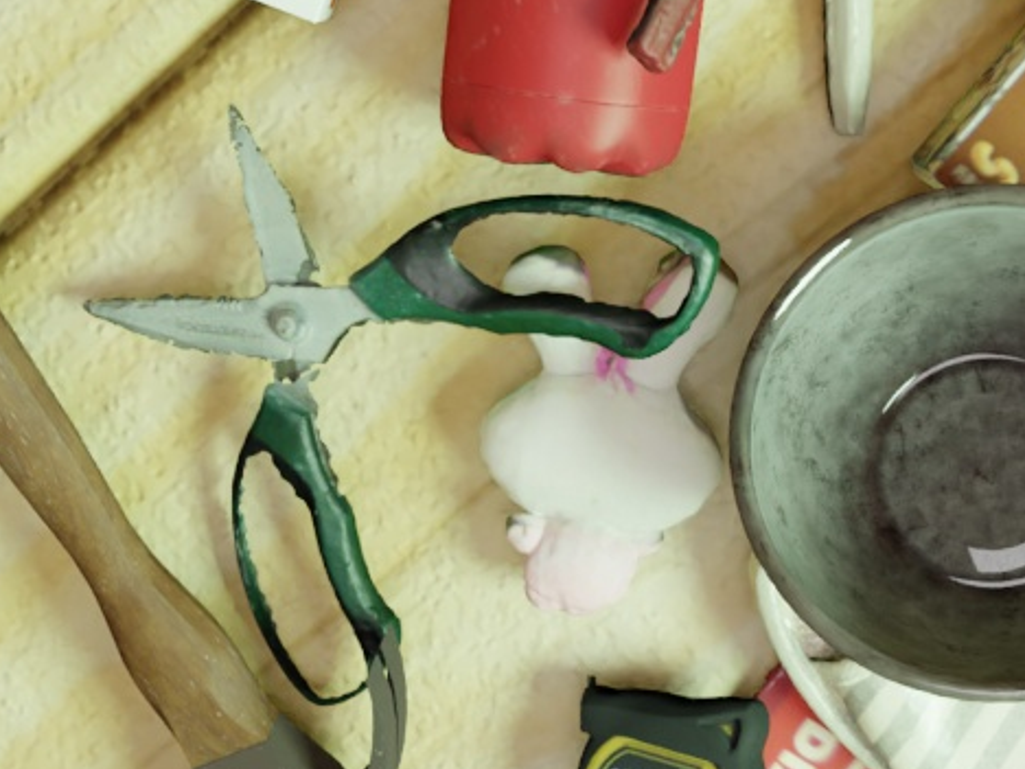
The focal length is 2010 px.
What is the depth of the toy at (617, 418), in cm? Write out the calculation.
Edge pixels: (573, 249), (545, 610)
True size across the line of sight ≈ 11.3 cm
Size in pixels = √((573 - 545)² + (610 - 249)²) = 362 px
Distance = focal length × true size / size in pixels = 2010 × 11.3 / 362 = 62.7 cm
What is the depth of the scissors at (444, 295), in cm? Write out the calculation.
Edge pixels: (705, 230), (288, 679)
True size across the line of sight ≈ 18.8 cm
Size in pixels = √((705 - 288)² + (679 - 230)²) = 613 px
Distance = focal length × true size / size in pixels = 2010 × 18.8 / 613 = 61.6 cm
